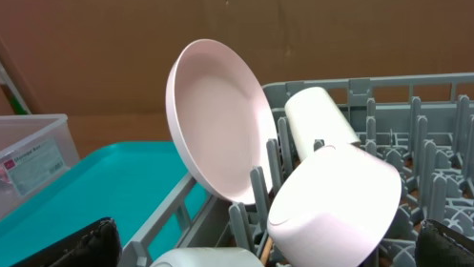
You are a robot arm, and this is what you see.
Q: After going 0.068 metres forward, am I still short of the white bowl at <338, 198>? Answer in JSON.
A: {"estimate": true}
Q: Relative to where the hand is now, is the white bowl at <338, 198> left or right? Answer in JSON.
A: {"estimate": "right"}
